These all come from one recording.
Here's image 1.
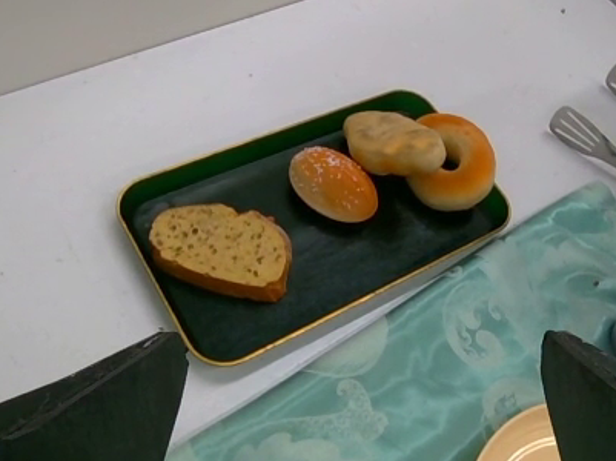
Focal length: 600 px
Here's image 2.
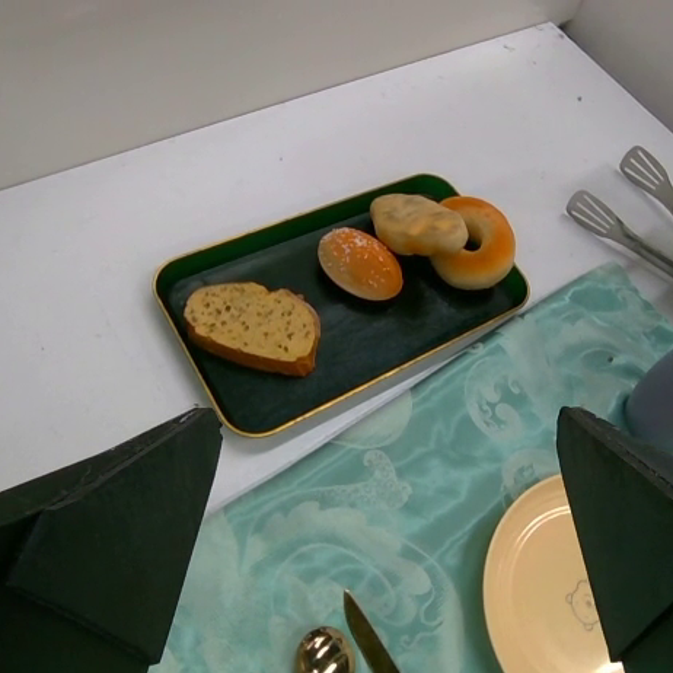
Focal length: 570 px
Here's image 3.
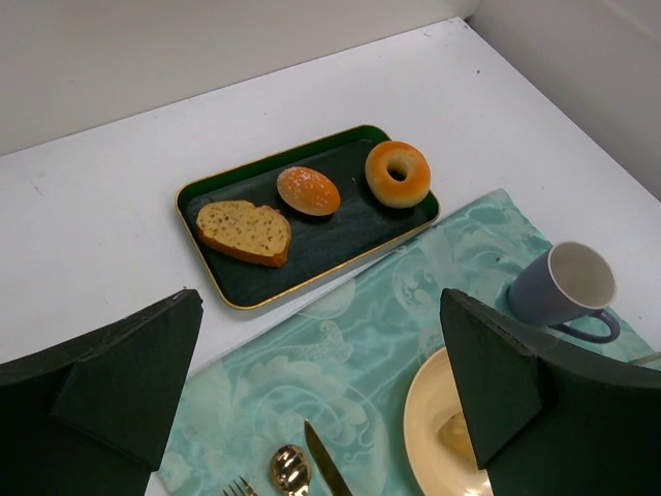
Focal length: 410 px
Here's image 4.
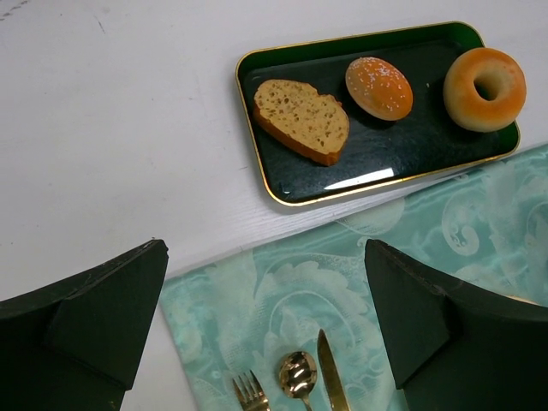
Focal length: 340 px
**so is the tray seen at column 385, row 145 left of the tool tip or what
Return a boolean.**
False

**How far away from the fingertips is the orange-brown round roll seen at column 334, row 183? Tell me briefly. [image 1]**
About 0.363 m straight-line.

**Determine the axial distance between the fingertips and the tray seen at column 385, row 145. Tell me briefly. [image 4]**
Approximately 0.219 m.

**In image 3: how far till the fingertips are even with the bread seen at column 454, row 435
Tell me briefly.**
Approx. 0.033 m.

